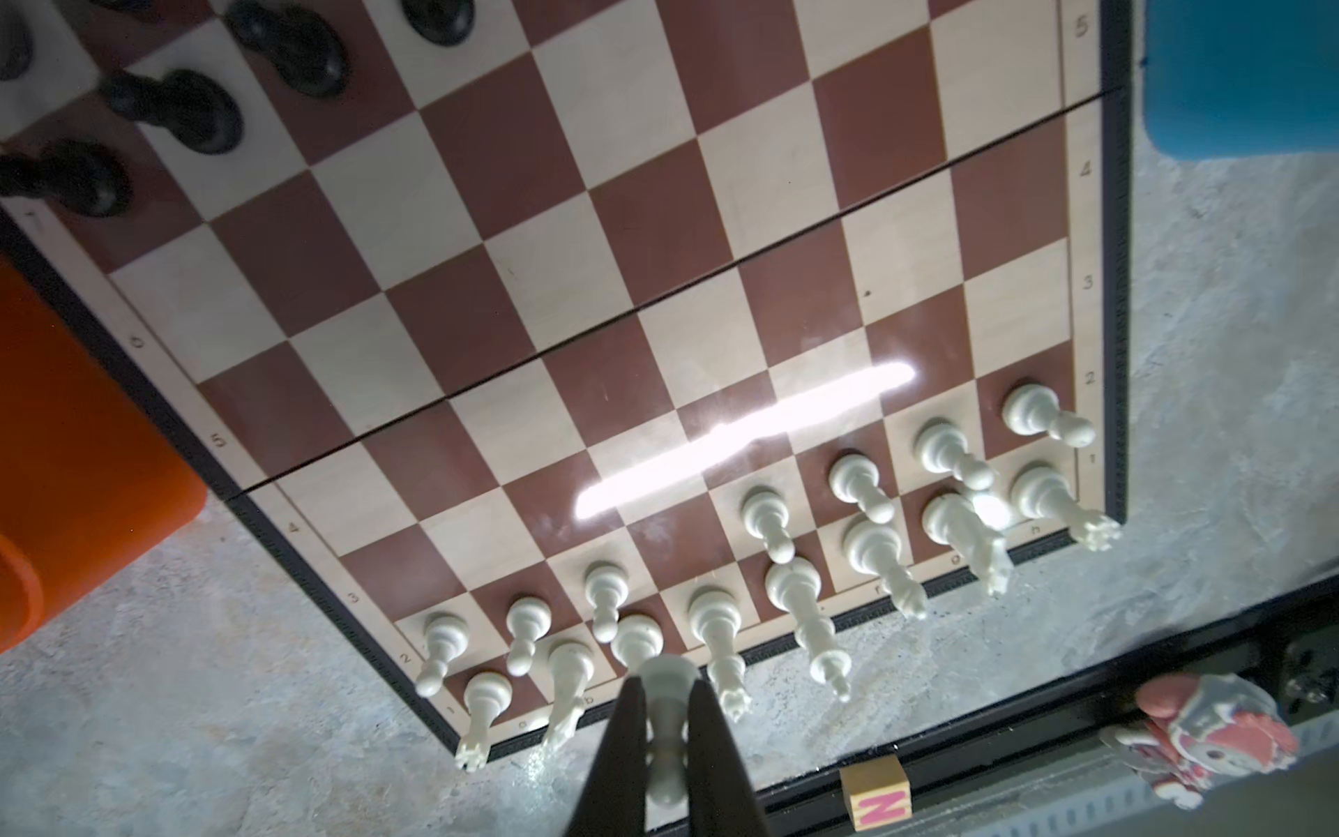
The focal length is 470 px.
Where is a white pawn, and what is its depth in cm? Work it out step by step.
Pixel: (853, 478)
Opposite edges: (833, 465), (893, 505)
Size in pixels = sqrt((893 - 833)^2 + (505 - 465)^2) = 72 px
Real size: about 2.2 cm
Distance from the camera = focal length * real size / size in pixels = 470 * 2.2 / 72 = 14.4 cm
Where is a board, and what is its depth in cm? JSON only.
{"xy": [499, 268], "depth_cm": 13.0}
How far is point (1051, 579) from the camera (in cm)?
21.0
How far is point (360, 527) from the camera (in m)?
0.156
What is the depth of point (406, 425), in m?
0.144
